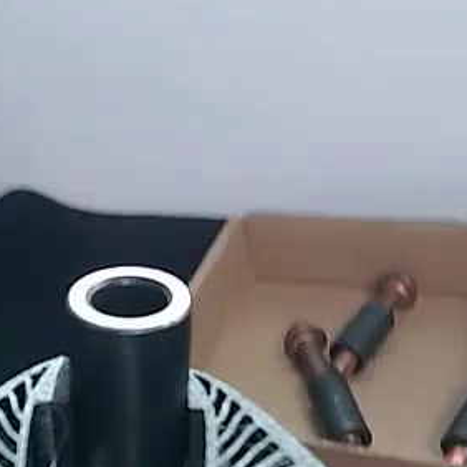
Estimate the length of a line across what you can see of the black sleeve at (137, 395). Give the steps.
True size ≈ 1.9 cm
Endpoints: (71, 393), (185, 398)
Apparent size = sqrt((185 - 71)^2 + (398 - 393)^2) = 114 px
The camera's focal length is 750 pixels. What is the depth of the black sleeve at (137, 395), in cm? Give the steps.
Depth = focal length * true size / apparent size = 750 * 1.9 / 114 = 12.5 cm
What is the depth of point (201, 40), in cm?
43.8
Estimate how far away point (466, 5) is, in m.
0.380
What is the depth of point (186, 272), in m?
0.441
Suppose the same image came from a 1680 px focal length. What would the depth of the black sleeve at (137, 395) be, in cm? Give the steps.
Depth = focal length * true size / apparent size = 1680 * 1.9 / 114 = 28.0 cm
